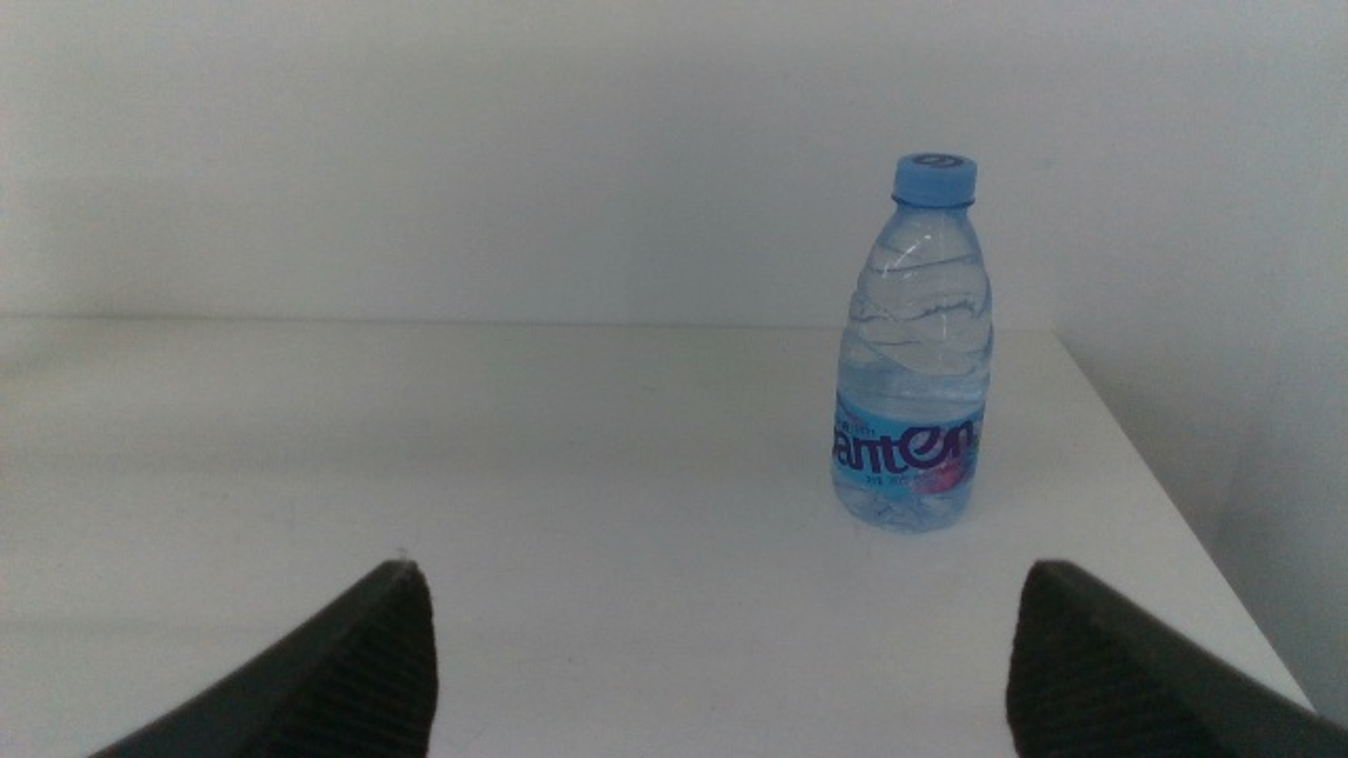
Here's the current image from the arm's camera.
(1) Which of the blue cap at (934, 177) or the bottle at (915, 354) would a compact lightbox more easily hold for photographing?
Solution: The blue cap.
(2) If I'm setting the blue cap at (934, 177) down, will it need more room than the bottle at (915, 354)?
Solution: No.
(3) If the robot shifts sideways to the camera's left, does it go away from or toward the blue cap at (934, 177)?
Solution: Away from.
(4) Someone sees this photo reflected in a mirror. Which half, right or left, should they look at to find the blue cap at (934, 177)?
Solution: Left.
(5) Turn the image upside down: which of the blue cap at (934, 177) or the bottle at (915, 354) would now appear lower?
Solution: The blue cap.
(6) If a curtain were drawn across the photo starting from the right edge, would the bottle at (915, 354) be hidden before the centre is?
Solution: Yes.
